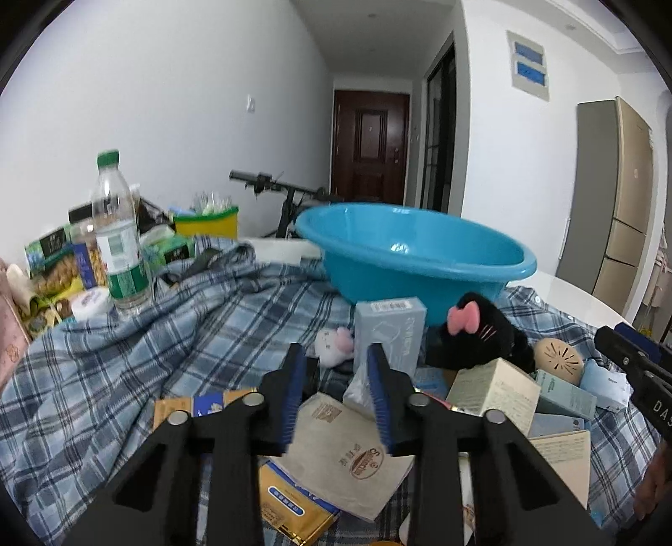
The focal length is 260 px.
Question: Depth to the yellow-green container near (x=207, y=221), please. Use millimeters.
Answer: About 447 mm.

Question: Which has the larger distance to the camera, the spot at pixel (x=382, y=185) or the plaid cloth near (x=146, y=357)?
Answer: The spot at pixel (x=382, y=185).

Question: How much more remote from the camera is the white plush near (x=336, y=345) than the pink bow near (x=472, y=318)? Use millimeters.
Answer: About 84 mm.

Question: Is the separation between the beige paper packet near (x=349, y=454) and the camera under 84 mm? Reply YES or NO.
Answer: NO.

Question: The spot at pixel (x=525, y=249) vs the bicycle handlebar near (x=268, y=185): is the first one farther from the camera? Reply YES or NO.
Answer: NO.

Question: Let me know the depth of the grey-blue box near (x=389, y=332). Use millimeters.
Answer: About 171 mm.

Question: Along the viewing direction, how far away is the spot at pixel (x=421, y=220)? Use millimeters.
Answer: About 479 mm.

Question: Need depth of the spot at pixel (x=400, y=202) from the camera. Use millimeters.
Answer: About 3997 mm.

